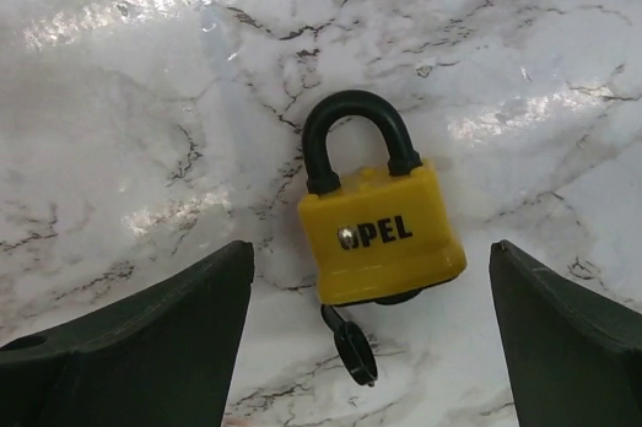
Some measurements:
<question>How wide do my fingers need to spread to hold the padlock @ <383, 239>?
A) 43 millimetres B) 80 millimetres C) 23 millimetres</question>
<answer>A</answer>
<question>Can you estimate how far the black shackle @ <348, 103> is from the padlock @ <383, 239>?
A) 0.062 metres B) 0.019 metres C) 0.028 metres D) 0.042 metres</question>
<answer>D</answer>
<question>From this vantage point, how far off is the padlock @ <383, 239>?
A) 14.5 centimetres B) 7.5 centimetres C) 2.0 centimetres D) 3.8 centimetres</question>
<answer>A</answer>
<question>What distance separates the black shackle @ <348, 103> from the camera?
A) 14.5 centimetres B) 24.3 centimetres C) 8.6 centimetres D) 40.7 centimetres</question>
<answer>A</answer>
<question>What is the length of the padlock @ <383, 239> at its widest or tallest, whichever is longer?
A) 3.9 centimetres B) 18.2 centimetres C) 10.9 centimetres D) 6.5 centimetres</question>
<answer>D</answer>
